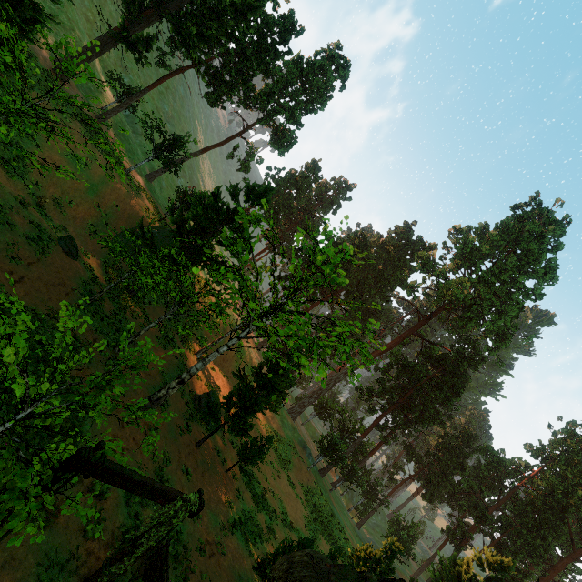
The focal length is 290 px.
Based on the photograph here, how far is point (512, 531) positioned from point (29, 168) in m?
63.1

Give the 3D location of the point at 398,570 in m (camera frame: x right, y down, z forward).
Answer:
(16.20, 42.04, 43.75)

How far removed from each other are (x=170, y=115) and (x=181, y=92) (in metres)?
15.6

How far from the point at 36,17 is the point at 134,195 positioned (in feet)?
45.4

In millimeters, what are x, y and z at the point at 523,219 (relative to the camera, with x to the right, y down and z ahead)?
(35980, -11054, 45062)

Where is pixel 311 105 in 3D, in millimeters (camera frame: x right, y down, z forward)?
(2505, -22767, 35625)

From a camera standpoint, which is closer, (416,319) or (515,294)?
(515,294)

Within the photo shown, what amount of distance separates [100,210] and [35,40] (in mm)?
16519

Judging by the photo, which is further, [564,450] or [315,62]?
[564,450]

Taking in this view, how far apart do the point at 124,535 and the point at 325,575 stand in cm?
664

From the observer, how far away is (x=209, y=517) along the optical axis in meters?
14.6

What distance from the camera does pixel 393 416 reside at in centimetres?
4416

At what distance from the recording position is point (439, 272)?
43219 mm

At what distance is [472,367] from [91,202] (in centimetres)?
5038

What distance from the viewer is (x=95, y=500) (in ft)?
30.6

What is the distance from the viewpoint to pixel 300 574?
30.2ft

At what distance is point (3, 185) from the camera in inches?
593

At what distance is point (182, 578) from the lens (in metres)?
10.9

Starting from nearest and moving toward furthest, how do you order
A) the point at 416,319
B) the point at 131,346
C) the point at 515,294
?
1. the point at 131,346
2. the point at 515,294
3. the point at 416,319

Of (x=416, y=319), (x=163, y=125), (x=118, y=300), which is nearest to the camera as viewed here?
(x=118, y=300)

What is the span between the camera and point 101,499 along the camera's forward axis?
946cm

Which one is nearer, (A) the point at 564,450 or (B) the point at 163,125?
(B) the point at 163,125

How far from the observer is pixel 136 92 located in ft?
108
